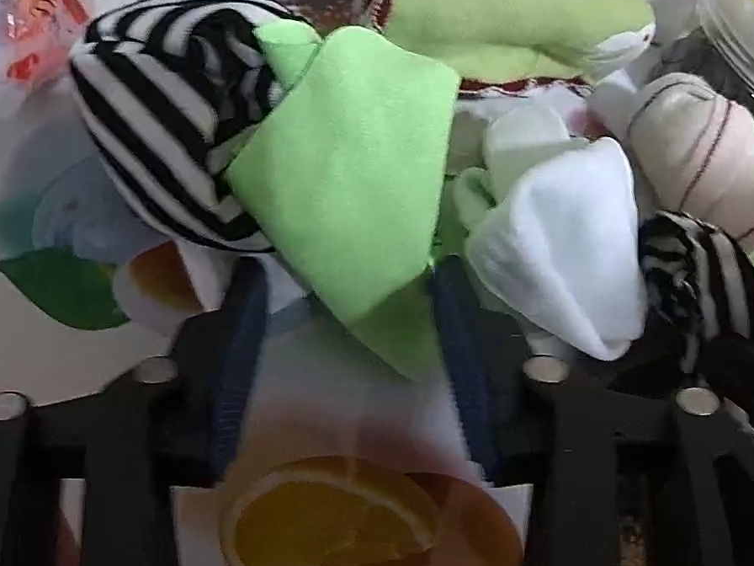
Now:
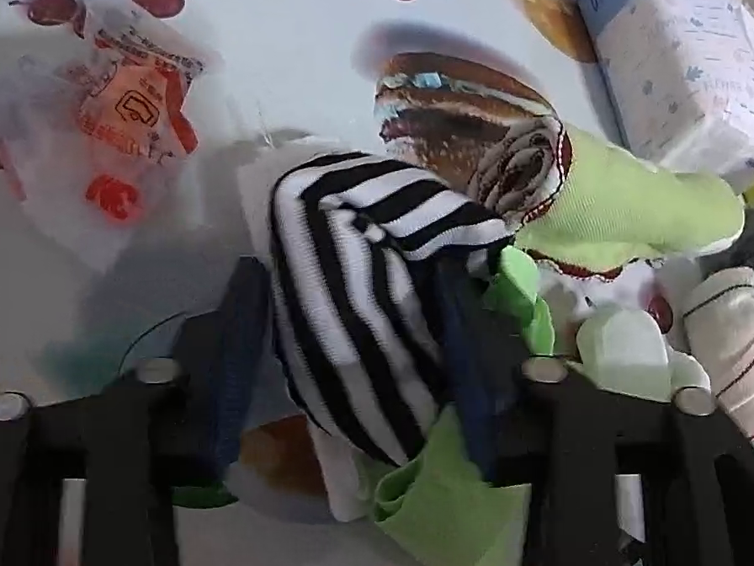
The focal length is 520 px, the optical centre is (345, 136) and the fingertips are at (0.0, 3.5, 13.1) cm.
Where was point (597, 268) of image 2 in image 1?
[490, 78]
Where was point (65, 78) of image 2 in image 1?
out of view
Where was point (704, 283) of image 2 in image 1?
[639, 97]
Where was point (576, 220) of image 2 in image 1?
[425, 14]
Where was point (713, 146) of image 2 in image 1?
out of view
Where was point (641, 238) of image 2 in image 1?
[518, 36]
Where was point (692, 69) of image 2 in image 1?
out of view
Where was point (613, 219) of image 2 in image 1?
[467, 9]
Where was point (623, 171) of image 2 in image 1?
out of view
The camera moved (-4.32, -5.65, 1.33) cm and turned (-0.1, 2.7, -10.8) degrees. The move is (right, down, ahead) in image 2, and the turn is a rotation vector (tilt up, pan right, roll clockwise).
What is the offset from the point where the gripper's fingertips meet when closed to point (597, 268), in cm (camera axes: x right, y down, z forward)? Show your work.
Match in image 1: (490, 78)
Lens distortion: too large to triangulate
Depth by eye ≈ 16.2 cm
Right of the camera ≈ 8.8 cm
Down from the camera ≈ 4.6 cm
From the fingertips = (right, down, depth) - fingertips = (8.8, 4.6, 16.2) - (0.0, 3.5, 13.1) = (8.8, 1.1, 3.1) cm
Is that point where the fingertips would close? no
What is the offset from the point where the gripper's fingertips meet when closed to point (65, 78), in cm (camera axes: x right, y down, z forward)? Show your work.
Match in image 1: out of view, so can't triangulate
Depth by eye ≈ 13.7 cm
Right of the camera ≈ -8.3 cm
Down from the camera ≈ -1.7 cm
From the fingertips = (right, down, depth) - fingertips = (-8.3, -1.7, 13.7) - (0.0, 3.5, 13.1) = (-8.3, -5.2, 0.6) cm
Is that point where the fingertips would close? no
